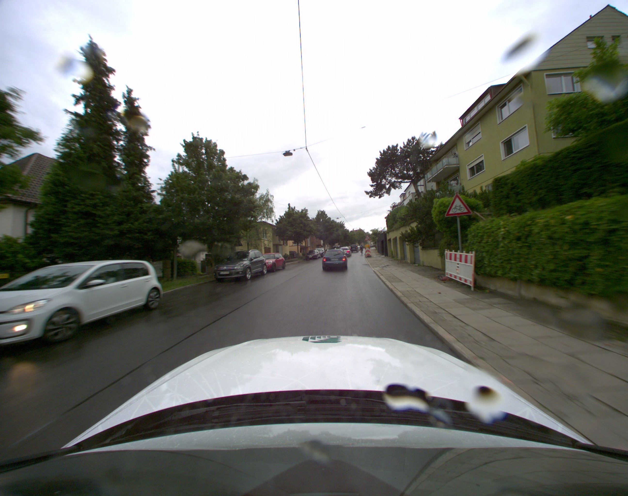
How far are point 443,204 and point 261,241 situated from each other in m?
26.5

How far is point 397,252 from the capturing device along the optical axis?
25325mm

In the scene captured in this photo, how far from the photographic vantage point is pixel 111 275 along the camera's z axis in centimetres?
564

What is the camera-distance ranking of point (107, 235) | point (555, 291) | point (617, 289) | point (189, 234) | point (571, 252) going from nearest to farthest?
point (617, 289) → point (571, 252) → point (555, 291) → point (107, 235) → point (189, 234)

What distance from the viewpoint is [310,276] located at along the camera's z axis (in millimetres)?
12503

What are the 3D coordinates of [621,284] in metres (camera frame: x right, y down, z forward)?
(4.33, 0.53, 3.36)

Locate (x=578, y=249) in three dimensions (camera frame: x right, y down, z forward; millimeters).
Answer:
(4416, 43, 3982)

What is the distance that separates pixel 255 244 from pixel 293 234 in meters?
7.22

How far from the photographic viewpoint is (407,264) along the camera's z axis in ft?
51.4

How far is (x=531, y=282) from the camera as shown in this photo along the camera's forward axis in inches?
205

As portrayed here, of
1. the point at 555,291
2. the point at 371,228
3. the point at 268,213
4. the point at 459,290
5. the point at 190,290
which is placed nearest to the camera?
the point at 555,291

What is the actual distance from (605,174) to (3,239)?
65.6ft

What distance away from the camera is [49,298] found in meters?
4.29

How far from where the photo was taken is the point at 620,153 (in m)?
4.02

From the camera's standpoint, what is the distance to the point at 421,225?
42.7ft

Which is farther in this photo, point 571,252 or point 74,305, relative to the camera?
point 74,305

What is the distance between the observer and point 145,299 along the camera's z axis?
6.46 metres

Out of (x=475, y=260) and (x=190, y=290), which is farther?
(x=190, y=290)

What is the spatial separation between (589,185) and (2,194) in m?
12.5

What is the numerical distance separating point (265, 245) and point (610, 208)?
94.3ft

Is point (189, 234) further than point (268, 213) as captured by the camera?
No

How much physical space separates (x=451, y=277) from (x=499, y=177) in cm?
348

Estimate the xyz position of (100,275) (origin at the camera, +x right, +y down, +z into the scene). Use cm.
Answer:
(-523, 68, 564)
